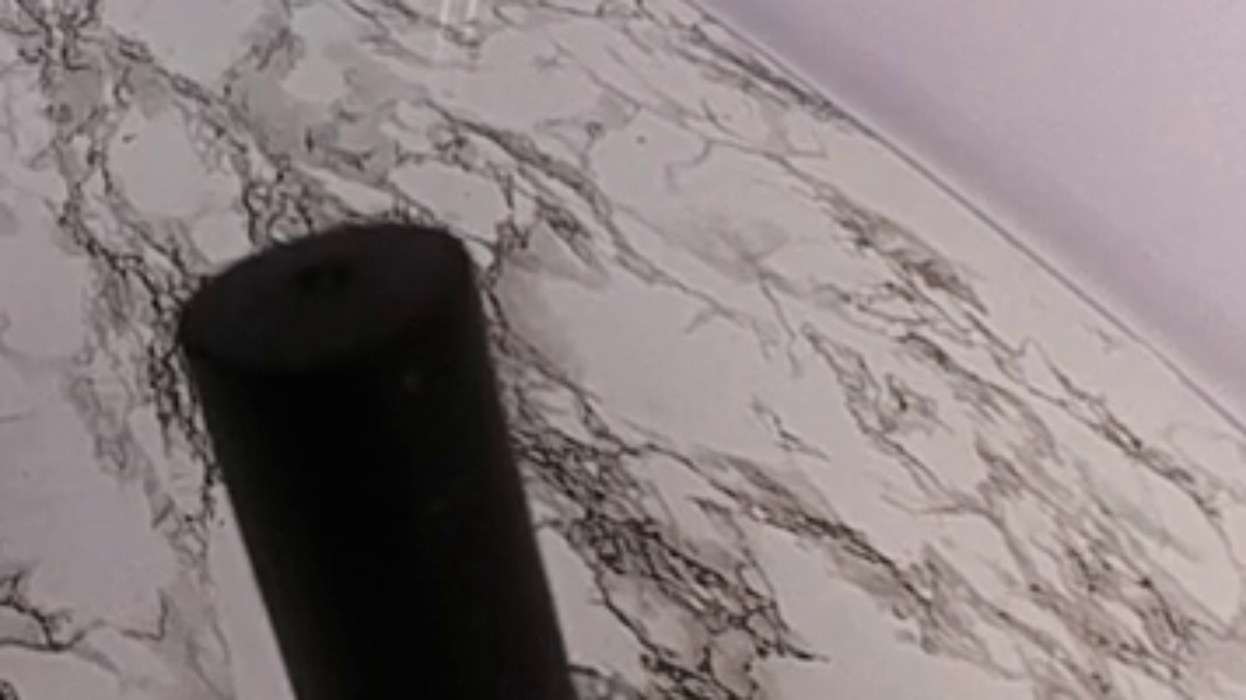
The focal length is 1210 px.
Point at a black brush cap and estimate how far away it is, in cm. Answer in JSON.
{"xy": [334, 351], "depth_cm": 5.1}
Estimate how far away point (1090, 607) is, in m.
0.386
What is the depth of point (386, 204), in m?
0.504
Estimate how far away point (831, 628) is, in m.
0.368
